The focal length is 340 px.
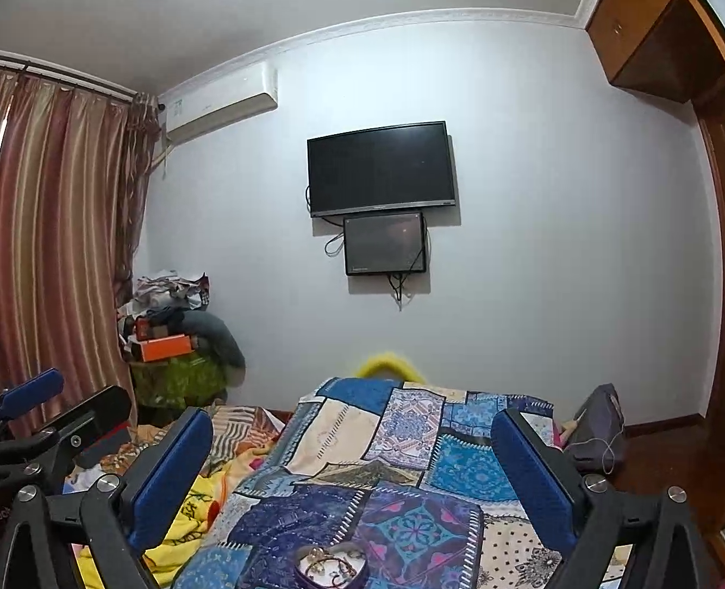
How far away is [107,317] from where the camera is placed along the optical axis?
1599 millimetres

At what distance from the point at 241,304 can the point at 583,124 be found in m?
2.242

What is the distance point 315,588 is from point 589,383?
1732mm

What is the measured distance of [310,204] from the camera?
170.1 cm

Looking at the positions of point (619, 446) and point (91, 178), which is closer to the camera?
point (619, 446)

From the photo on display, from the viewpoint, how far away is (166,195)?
2049 mm

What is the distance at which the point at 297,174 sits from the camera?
1.787 m

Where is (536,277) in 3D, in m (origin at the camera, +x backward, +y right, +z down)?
(-1.508, 0.860, -0.096)

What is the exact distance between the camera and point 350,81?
65.63 inches

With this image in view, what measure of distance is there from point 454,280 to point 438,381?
52.2 centimetres

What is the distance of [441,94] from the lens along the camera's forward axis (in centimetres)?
155.1

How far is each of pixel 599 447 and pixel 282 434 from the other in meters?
1.378

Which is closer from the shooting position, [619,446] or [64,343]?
[619,446]

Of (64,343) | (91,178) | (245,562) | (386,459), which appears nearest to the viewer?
(245,562)

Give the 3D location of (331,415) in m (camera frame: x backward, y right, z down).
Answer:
(-0.893, -0.086, 0.337)

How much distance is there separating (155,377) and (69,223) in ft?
3.603

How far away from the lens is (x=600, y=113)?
1.322m

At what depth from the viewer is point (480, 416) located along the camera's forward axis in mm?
876

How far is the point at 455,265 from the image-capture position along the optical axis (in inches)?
63.35

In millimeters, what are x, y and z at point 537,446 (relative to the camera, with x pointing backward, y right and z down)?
(-96, 61, 51)

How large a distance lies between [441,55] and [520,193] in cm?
91.9

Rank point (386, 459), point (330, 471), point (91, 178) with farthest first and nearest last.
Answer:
point (91, 178) > point (386, 459) > point (330, 471)

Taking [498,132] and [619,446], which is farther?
[498,132]
